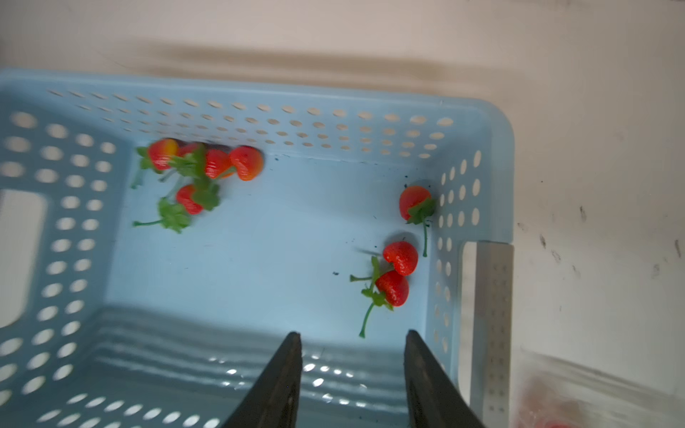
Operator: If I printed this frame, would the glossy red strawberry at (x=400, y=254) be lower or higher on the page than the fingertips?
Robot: higher
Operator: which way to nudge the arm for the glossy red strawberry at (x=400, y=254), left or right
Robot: right
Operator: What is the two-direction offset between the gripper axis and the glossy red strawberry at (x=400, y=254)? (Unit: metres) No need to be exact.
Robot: right by 0.04; down by 0.02
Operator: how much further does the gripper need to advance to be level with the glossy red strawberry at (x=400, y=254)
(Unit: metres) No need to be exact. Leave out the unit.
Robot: 0.09
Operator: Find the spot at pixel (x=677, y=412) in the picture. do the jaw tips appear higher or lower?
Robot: higher
